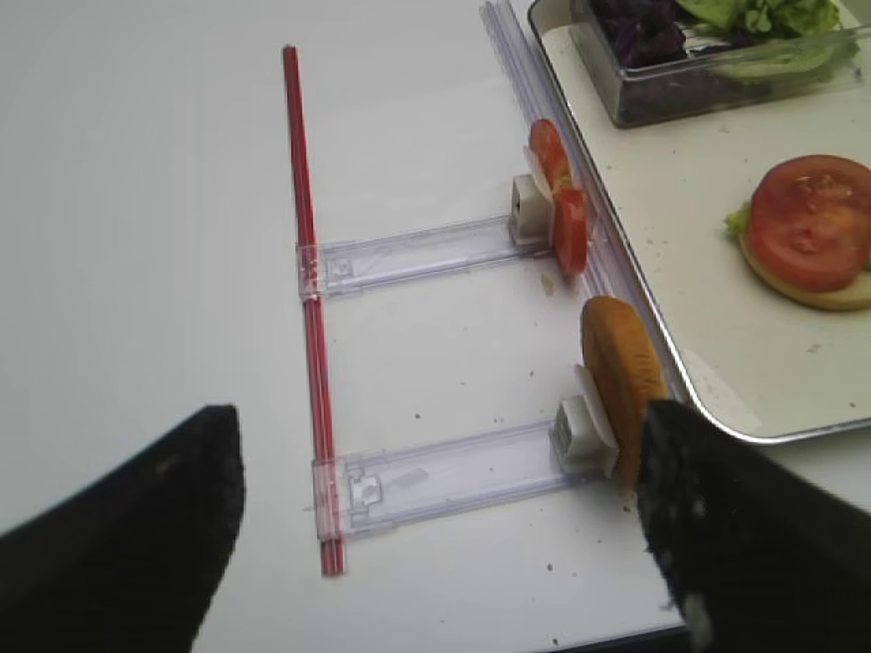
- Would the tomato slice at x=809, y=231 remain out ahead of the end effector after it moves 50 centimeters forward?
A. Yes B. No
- B
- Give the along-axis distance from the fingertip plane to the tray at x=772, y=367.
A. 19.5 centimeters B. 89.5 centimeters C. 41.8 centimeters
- A
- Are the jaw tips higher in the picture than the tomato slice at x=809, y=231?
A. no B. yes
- A
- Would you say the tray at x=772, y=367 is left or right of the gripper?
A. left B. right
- B
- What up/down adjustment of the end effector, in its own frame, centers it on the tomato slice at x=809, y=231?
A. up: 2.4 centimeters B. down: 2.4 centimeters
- B
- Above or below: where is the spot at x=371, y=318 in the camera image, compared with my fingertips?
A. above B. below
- A
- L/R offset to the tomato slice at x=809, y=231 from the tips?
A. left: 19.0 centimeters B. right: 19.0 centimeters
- B
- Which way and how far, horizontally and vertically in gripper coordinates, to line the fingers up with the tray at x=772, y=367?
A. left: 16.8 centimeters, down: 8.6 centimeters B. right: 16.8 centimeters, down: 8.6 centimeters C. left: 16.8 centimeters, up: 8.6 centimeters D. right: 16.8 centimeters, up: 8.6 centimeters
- B
